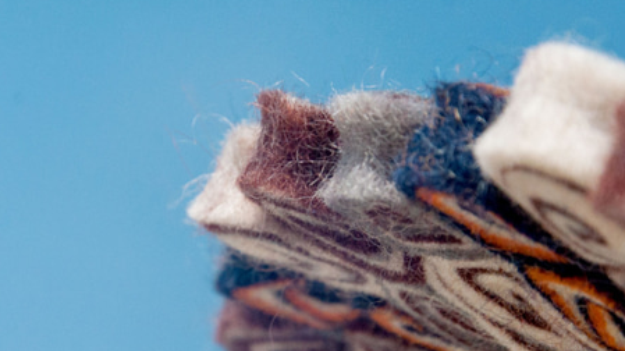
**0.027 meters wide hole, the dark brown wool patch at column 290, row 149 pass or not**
Yes

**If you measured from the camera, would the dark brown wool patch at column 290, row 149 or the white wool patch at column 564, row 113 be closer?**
The white wool patch

